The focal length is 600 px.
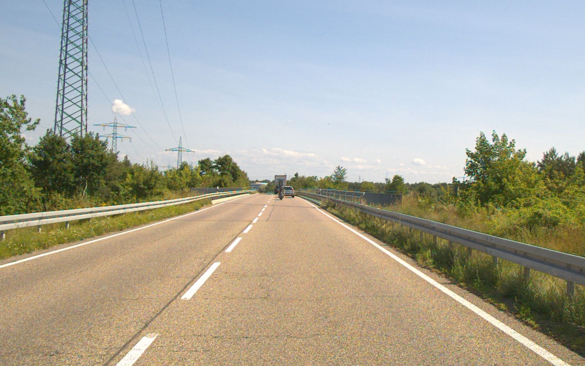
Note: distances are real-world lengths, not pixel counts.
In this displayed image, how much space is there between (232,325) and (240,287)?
2393 millimetres

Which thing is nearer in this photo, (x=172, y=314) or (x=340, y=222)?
(x=172, y=314)

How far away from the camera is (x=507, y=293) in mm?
8092

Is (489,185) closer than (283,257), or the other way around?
(283,257)

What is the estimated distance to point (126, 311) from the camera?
747cm

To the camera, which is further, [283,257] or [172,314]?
[283,257]

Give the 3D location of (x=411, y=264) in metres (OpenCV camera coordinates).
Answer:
(2.40, 1.56, 11.96)

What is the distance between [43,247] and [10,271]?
330cm

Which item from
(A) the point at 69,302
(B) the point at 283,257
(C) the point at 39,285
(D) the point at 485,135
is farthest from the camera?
(D) the point at 485,135

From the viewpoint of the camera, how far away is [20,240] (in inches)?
515

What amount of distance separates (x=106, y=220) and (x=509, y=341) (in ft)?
55.2

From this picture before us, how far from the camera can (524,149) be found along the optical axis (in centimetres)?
2977

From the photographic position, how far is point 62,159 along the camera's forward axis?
3998cm

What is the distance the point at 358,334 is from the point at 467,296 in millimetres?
2830

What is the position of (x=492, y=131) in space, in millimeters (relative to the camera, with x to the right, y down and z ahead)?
(10182, -2507, 29995)

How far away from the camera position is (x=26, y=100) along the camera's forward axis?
90.4 feet

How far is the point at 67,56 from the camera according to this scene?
65386 mm

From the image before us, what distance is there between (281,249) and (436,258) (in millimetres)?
4528

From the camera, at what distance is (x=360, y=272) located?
1084 centimetres

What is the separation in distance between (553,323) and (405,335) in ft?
5.64

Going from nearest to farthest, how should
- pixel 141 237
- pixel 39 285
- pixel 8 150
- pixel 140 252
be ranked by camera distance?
pixel 39 285
pixel 140 252
pixel 141 237
pixel 8 150

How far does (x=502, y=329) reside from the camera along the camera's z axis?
6.44 metres

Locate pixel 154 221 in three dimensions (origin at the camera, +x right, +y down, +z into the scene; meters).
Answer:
(-5.83, 1.58, 25.60)
